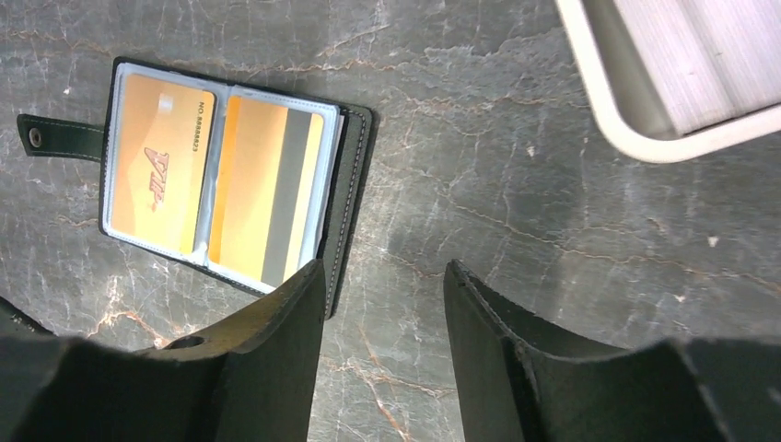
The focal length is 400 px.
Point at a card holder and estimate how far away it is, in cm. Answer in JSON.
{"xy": [234, 160], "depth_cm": 19.4}
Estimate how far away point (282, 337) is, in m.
0.085
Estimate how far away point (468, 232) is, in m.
0.172
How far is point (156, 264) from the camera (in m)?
0.232
